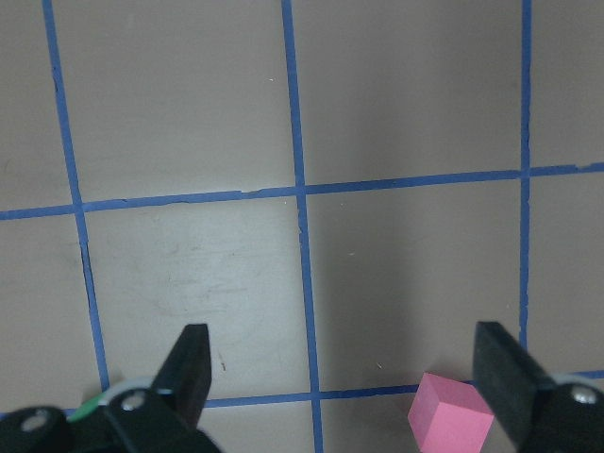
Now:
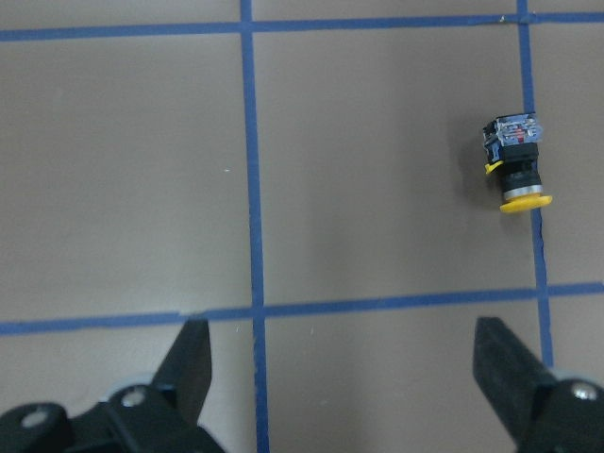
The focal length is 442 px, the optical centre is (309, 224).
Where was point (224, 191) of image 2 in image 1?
[271, 94]
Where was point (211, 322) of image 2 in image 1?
[264, 199]
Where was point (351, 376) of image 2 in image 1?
[371, 237]
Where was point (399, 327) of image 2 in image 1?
[409, 201]
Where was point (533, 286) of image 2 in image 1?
[518, 168]
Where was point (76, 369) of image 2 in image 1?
[168, 233]
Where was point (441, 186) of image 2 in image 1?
[448, 87]
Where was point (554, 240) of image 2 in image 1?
[539, 131]
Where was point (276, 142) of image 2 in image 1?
[312, 52]
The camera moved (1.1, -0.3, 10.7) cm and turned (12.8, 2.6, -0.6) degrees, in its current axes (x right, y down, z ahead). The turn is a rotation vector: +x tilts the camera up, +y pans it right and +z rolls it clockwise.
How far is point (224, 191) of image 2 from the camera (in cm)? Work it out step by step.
Match in image 1: (271, 94)
Lens distortion: small
Without the rotation = (271, 94) rotated by (-12.8, -2.6, 0.6) degrees = (253, 195)
Parallax in x = 253 − 224 = 29 px
Pixels from centre = 253 − 309 = -56 px
Depth = (focal length × move right − pixels from centre × move ahead) ÷ parallax = (442 × 1.1 − (-56) × 10.7) ÷ 29 = (486.2 − (-599.2)) ÷ 29 = 1085.4 ÷ 29 = 37.4 cm
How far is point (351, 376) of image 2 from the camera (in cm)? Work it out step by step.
Match in image 1: (371, 237)
Lens distortion: small
Without the rotation = (371, 237) rotated by (-12.8, -2.6, 0.6) degrees = (352, 338)
Parallax in y = 338 − 376 = -38 px
Pixels from centre = 338 − 224 = 114 px
Depth = (focal length × move down − pixels from centre × move ahead) ÷ parallax = (442 × (-0.3) − 114 × 10.7) ÷ (-38) = (-132.6 − 1219.8) ÷ (-38) = -1352.4 ÷ (-38) = 35.6 cm
